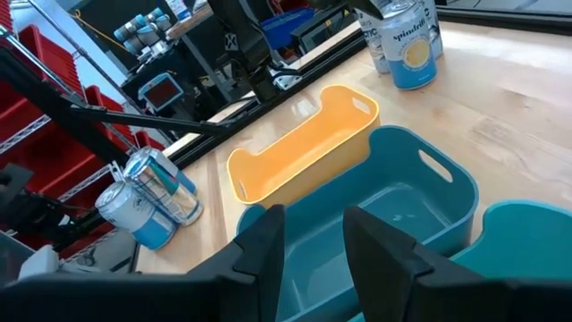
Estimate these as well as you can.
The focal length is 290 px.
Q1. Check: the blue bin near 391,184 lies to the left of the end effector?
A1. No.

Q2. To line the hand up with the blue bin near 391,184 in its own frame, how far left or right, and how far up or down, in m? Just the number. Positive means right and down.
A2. [0.111, 0.086]

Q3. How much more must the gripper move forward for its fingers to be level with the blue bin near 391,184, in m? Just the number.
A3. 0.212

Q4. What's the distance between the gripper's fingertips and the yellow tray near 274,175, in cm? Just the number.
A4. 36.2

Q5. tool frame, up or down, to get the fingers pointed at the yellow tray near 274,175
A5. down

